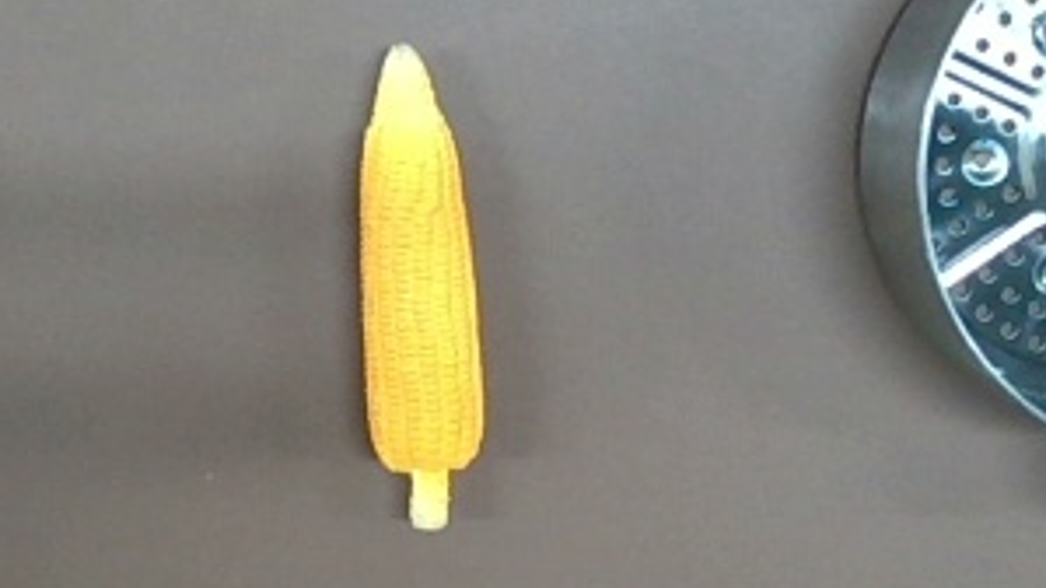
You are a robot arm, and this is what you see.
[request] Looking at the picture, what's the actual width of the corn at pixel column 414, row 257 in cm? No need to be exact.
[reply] 5 cm
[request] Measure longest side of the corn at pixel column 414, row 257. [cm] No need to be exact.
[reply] 21 cm
